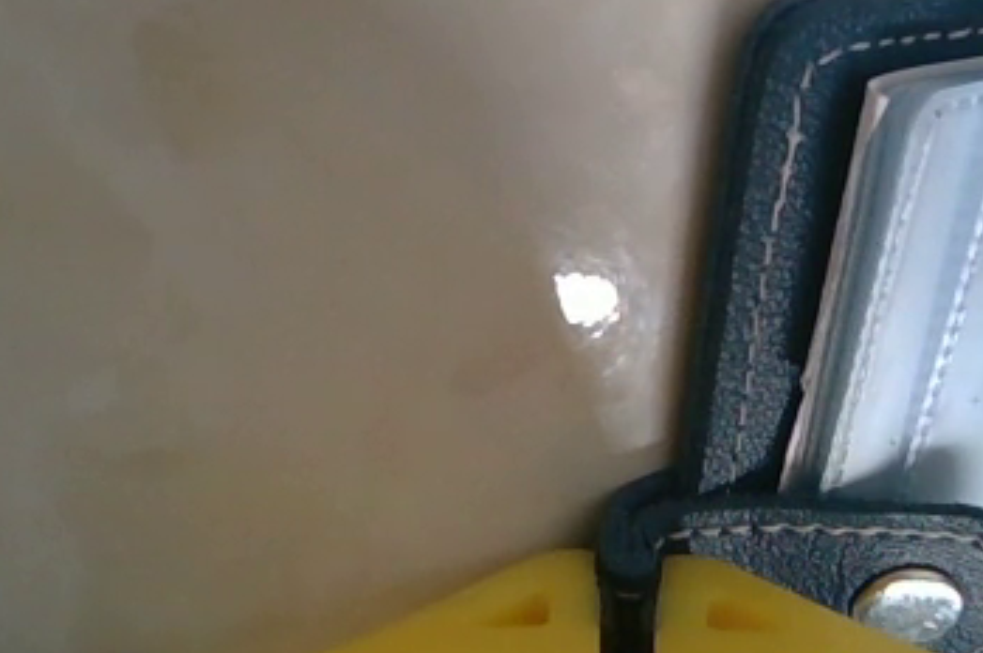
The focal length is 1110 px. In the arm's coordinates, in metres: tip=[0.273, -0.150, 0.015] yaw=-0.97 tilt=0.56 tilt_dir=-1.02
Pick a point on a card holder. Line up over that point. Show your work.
Card holder: pixel (742, 260)
Where the gripper would land: (606, 583)
Gap right in the image ≈ 0.008 m
Gap up in the image ≈ 0.033 m
Image right, in the arm's axes = (cos(yaw), sin(yaw)) = (cos(-0.97), sin(-0.97)) = (0.565, -0.825)
Image up, in the arm's axes = (-sin(yaw), cos(yaw)) = (0.825, 0.565)
Move = gap right × image right + gap up × image up = 0.008 × (0.565, -0.825) + 0.033 × (0.825, 0.565) = (0.032, 0.012) m
Goal = tip + move = (0.273, -0.150) + (0.032, 0.012) = (0.305, -0.138) m
Length of the move = √(0.032² + 0.012²) = 0.034 m
Lined up before the move (within 0.02 m)? 0.034 ≥ 0.02, so no
